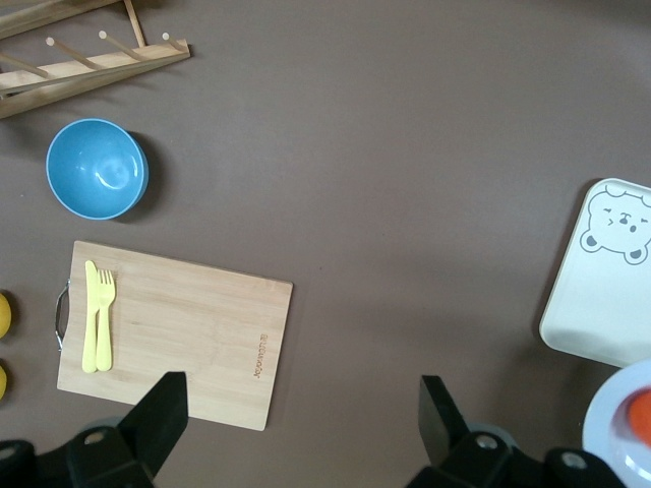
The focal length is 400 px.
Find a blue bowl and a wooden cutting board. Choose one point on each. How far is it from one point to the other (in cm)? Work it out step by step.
Blue bowl: at (96, 165), depth: about 56.4 cm
Wooden cutting board: at (209, 322), depth: about 59.2 cm
Difference across the image: about 27.9 cm
Depth difference = 59.2 - 56.4 = 2.8 cm
Straight-line distance = sqrt(difference across the image^2 + depth difference^2) = sqrt(27.9^2 + 2.8^2) = 28.0 cm
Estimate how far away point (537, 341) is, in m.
0.602
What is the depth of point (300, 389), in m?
0.614
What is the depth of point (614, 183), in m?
0.572
